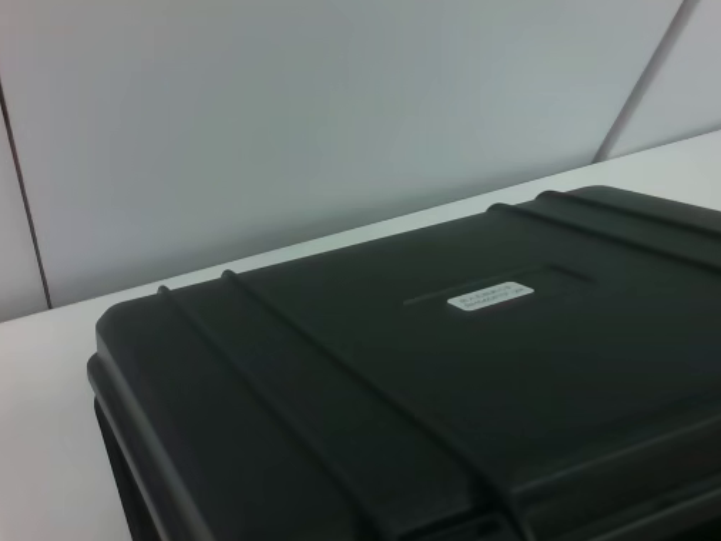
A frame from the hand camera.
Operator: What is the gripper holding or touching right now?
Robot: Nothing visible; no gripper is in view
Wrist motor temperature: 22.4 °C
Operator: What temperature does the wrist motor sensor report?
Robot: 22.4 °C
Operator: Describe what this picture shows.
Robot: A black hard case with raised ridges and a small pale label on its lid sits on a white surface in front of a pale panelled wall.
Operator: The point at (362, 201) or the panelled wall seen at (295, 77), which one's closer?
Robot: The panelled wall seen at (295, 77)
Operator: Find the depth of the point at (452, 94). I need it in cm.
Robot: 59 centimeters
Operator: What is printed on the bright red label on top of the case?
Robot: The label on the case isn't red; it is white or silvery, and its print is too blurry to read.
